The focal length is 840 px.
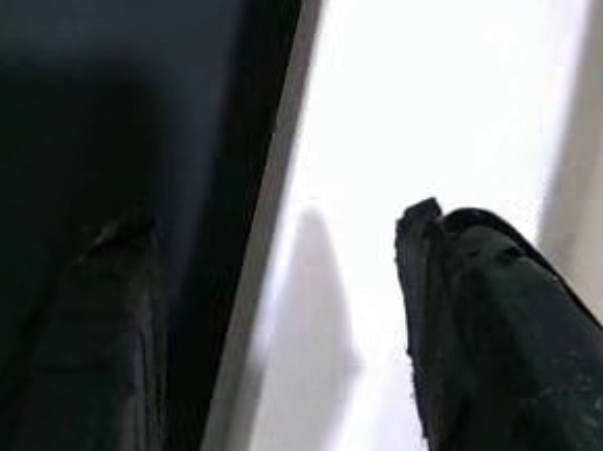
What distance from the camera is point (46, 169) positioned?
0.13 metres

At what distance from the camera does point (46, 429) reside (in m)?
0.07

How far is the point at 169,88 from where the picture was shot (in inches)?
5.36

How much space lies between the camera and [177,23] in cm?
13.6

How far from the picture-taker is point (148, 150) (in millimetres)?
135

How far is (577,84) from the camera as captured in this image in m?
0.17

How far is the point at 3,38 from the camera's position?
12.7 cm

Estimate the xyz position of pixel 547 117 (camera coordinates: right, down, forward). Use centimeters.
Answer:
(5.0, -2.2, 17.6)

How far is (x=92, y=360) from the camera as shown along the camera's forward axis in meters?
0.07

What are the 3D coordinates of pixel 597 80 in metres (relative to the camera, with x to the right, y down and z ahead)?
(0.060, -0.030, 0.176)

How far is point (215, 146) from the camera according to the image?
13.9cm

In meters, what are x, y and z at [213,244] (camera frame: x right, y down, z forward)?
(-0.015, 0.003, 0.139)
